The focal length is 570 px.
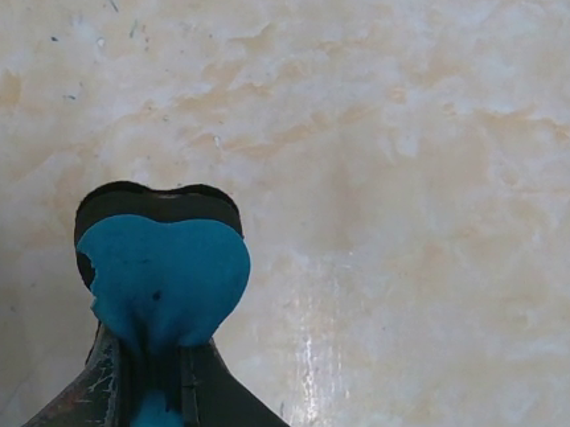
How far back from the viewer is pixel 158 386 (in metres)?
0.12

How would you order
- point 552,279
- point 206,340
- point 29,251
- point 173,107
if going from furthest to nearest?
1. point 552,279
2. point 173,107
3. point 29,251
4. point 206,340

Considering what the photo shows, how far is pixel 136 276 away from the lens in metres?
0.12

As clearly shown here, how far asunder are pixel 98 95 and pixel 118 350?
0.22 metres

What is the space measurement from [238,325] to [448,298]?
0.12 metres

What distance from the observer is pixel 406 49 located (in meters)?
0.34

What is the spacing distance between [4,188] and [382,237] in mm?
208

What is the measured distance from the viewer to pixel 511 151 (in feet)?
1.13

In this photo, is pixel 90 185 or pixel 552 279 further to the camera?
pixel 552 279

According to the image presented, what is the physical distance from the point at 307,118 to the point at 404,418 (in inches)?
6.76

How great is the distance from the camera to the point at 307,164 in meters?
0.32

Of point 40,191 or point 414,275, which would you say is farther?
point 414,275

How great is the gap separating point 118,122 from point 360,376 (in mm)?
191

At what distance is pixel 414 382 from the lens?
1.053 ft

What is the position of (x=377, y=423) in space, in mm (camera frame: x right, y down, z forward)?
(49, 114, 315)

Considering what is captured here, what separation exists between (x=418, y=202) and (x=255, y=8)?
140 millimetres

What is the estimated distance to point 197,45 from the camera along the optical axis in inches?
12.55

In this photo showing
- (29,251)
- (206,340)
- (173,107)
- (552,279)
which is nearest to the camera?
(206,340)

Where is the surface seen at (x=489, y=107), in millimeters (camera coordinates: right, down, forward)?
(111, -58, 345)

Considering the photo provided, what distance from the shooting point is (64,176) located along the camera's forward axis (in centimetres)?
29.8

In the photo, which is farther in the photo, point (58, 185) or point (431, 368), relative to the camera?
point (431, 368)

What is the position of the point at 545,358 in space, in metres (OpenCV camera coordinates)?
(0.140, 0.080, 0.335)

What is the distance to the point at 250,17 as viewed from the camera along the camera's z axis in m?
0.33
